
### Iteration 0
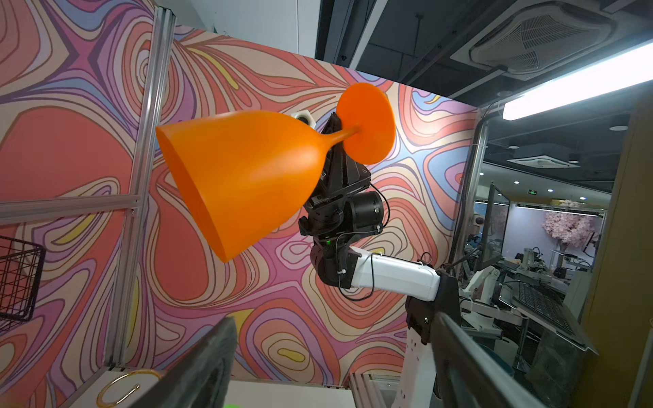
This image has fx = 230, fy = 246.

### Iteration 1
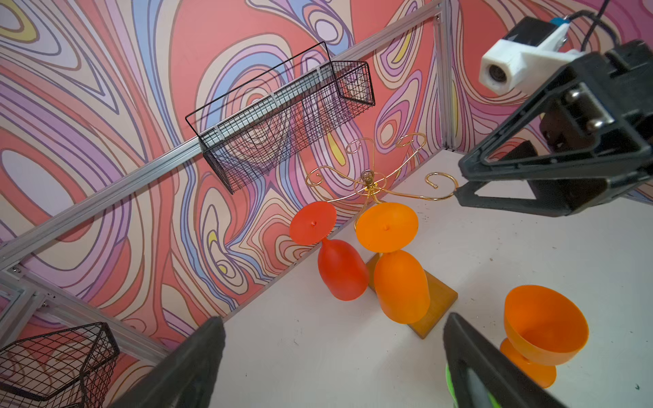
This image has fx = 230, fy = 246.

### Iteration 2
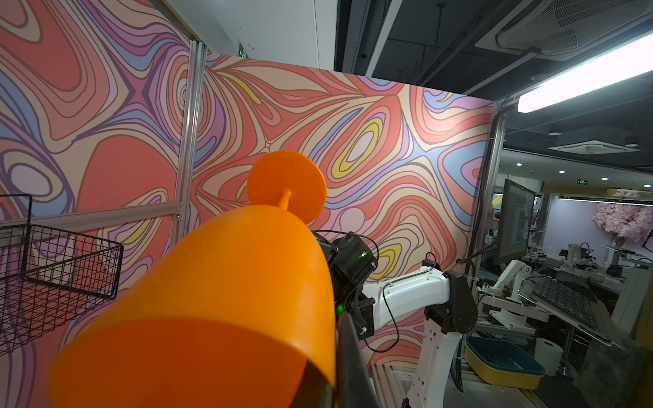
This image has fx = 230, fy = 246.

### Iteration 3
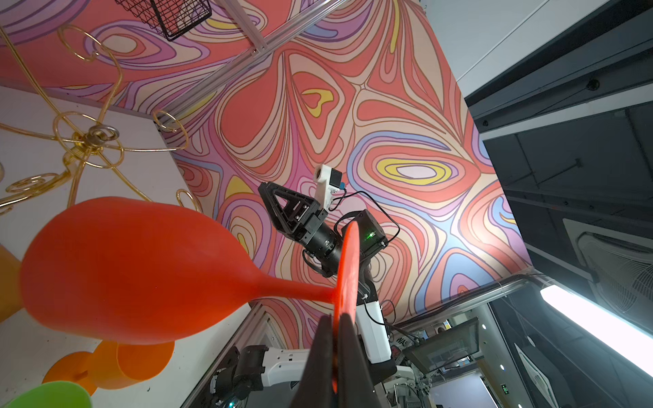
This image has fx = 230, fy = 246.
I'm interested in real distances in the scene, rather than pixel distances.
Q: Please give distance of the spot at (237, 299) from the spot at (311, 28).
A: 84.8 centimetres
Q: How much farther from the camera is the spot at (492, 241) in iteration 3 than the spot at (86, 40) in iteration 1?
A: 33.8 centimetres
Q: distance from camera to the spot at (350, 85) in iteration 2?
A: 75.4 centimetres
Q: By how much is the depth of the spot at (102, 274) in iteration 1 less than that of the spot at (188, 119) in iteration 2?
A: 21.0 centimetres
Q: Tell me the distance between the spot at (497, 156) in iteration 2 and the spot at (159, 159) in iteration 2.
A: 107.4 centimetres
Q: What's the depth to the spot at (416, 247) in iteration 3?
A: 78.3 centimetres
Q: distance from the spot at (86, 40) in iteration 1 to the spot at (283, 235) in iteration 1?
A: 58.2 centimetres
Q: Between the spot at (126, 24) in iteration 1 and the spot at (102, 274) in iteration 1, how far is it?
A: 51.1 centimetres
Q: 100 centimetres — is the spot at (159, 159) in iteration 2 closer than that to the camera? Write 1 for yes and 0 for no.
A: 1
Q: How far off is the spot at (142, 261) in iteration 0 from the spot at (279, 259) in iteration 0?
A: 40.6 centimetres
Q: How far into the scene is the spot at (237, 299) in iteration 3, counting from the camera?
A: 12.7 centimetres
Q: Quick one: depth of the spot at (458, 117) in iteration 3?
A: 70.9 centimetres
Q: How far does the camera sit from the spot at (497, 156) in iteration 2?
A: 77.0 centimetres
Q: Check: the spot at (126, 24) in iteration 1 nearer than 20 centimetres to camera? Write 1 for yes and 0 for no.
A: 0
